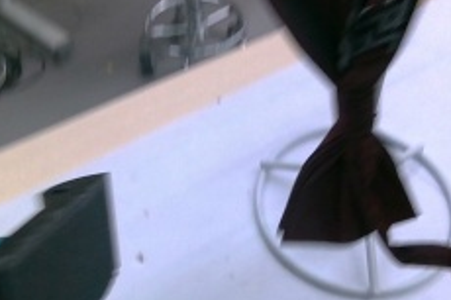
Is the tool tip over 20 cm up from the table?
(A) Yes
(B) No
B
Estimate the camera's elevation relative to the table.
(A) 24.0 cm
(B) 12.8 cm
A
